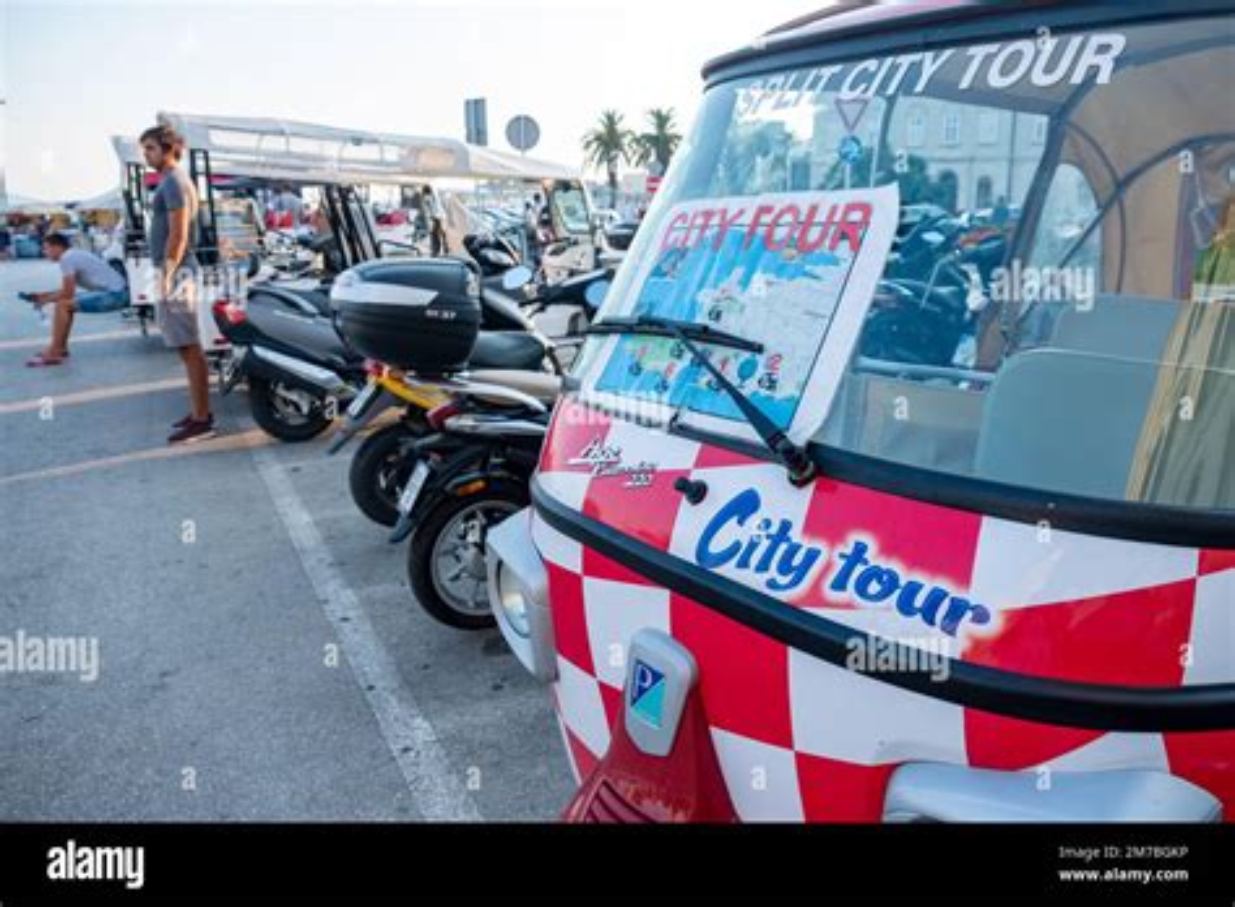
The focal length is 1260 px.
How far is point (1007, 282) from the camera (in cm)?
256.4
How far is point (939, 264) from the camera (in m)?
2.577
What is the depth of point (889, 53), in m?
2.564
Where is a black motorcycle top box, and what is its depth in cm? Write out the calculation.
Pixel: (410, 311)
Edge pixels: (332, 301), (478, 321)
Span in the image = sqrt((478 - 332)^2 + (321 - 301)^2) = 147 px
Actual span: about 44.9 cm
Depth = focal length * actual span / span in the image = 1260 * 44.9 / 147 = 384.9 cm
